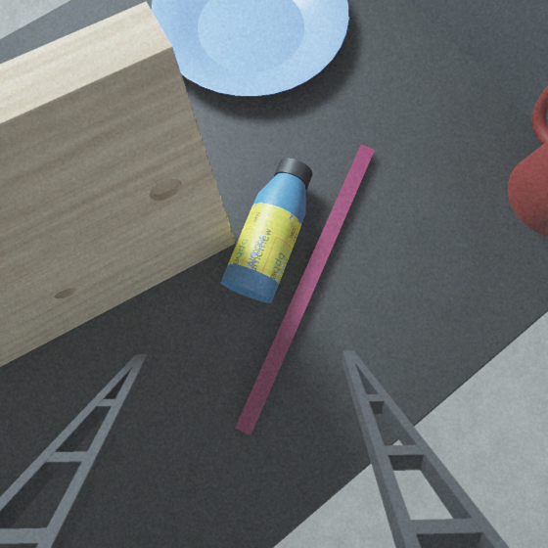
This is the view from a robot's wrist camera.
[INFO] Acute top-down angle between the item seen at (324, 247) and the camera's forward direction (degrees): 23
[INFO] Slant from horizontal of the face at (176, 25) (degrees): 27
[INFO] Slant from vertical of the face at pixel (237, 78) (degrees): 65
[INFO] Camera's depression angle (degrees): 77
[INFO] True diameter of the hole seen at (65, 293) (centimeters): 1.3
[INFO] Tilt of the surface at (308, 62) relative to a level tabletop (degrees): 27
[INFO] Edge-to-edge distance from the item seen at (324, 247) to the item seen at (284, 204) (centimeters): 1.6
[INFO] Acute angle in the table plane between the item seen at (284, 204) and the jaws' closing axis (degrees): 68
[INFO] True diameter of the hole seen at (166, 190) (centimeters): 1.8
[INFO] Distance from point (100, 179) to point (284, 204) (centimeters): 15.1
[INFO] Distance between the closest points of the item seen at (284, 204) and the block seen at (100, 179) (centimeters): 0.6
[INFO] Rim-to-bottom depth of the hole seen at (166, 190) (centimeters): 0.4
